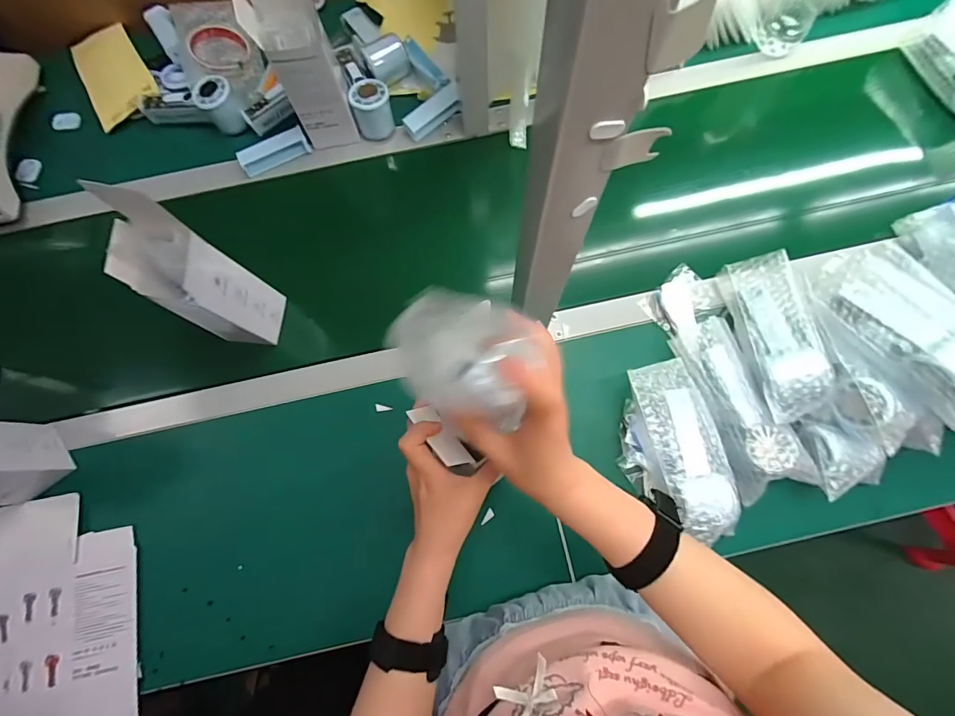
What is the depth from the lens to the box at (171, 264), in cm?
48.6
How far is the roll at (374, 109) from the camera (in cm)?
63.2
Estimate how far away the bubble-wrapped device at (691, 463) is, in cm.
49.3
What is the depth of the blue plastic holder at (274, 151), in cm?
63.6
